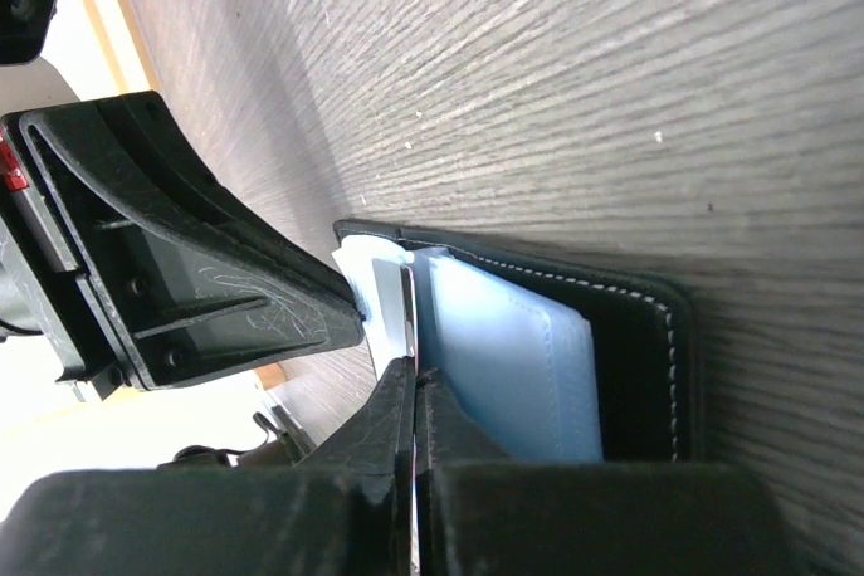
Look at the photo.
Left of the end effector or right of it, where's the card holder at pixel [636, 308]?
right

